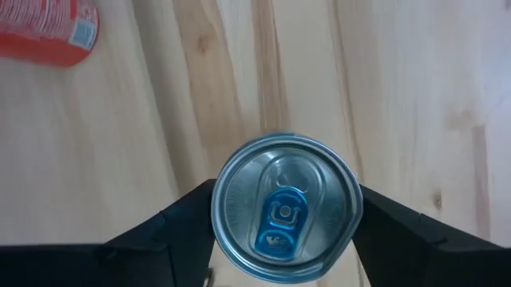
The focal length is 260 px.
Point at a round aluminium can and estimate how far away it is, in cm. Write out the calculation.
Position in the image: (286, 202)
Edges: (219, 175), (349, 240)
Size in pixels = √((349 - 219)² + (240 - 175)²) = 145 px
True size ≈ 5.1 cm
Depth = focal length · true size / size in pixels = 260 · 5.1 / 145 = 9.1 cm
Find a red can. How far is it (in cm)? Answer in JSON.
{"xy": [49, 27], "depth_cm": 14.2}
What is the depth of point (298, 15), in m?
0.226
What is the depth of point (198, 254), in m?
0.074
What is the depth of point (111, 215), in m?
0.210
